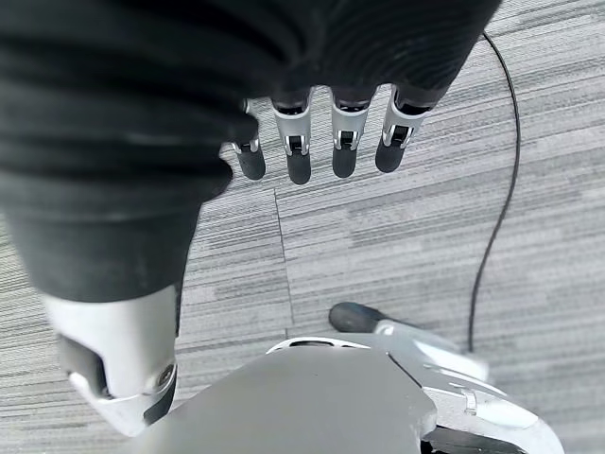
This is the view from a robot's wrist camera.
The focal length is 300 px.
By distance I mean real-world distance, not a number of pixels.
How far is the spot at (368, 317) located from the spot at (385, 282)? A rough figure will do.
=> 73 millimeters
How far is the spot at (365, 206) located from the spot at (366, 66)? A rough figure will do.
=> 527 millimeters
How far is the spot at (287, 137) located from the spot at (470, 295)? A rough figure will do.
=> 509 millimeters
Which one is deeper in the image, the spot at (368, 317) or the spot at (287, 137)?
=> the spot at (368, 317)
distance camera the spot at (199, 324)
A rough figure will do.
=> 641 millimeters
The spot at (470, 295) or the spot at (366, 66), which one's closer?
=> the spot at (366, 66)
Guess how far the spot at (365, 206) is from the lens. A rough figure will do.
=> 581 millimeters
